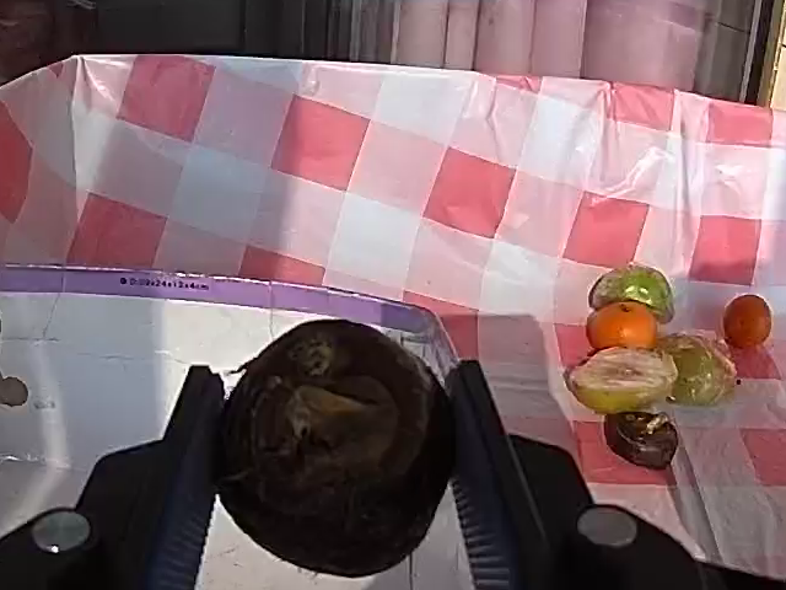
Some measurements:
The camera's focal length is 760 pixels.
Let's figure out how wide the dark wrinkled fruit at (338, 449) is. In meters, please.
0.034 m

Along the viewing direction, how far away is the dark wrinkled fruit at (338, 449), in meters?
0.103 m

